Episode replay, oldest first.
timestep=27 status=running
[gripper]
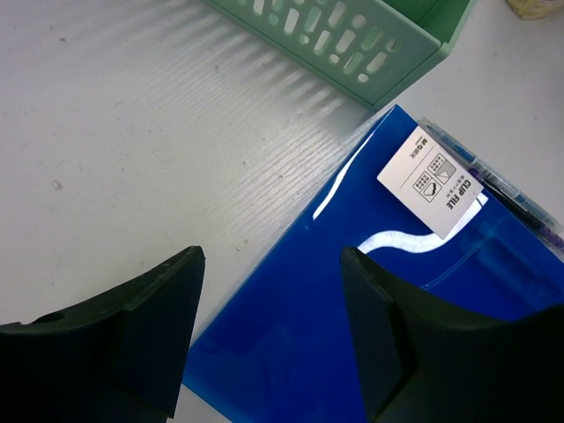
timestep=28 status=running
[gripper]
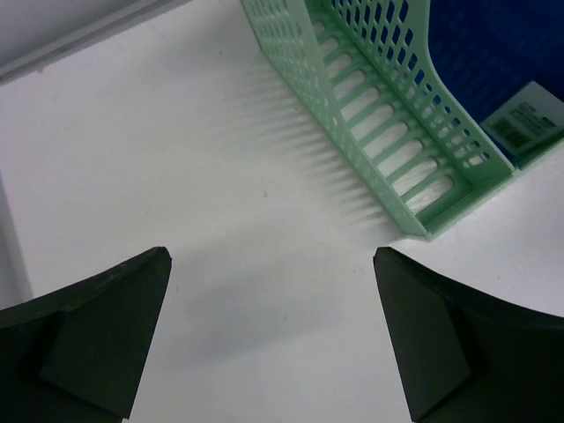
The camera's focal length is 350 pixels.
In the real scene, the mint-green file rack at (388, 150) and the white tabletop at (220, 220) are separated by 7.5 in, point to point.
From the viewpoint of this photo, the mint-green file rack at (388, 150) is 13.8 in away.
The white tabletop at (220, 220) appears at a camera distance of 14.7 in.
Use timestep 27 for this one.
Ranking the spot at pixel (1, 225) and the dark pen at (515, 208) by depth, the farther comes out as the dark pen at (515, 208).
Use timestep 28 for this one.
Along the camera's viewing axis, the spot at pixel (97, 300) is 3.7 in out.
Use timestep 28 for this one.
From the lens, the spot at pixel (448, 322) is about 3.3 in away.
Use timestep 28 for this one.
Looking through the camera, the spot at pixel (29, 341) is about 2.7 in away.
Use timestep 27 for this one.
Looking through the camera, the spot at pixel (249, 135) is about 9.6 in away.
